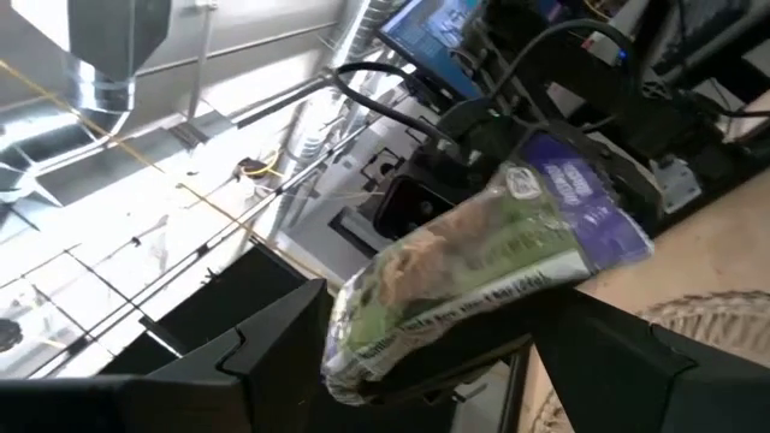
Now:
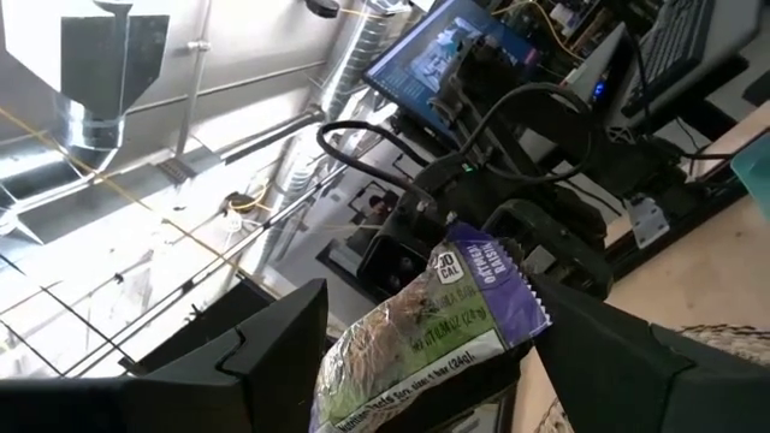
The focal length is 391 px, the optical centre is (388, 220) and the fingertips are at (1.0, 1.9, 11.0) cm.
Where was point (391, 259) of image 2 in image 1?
[410, 203]
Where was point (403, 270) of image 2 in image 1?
[422, 215]
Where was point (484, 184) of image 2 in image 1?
[510, 131]
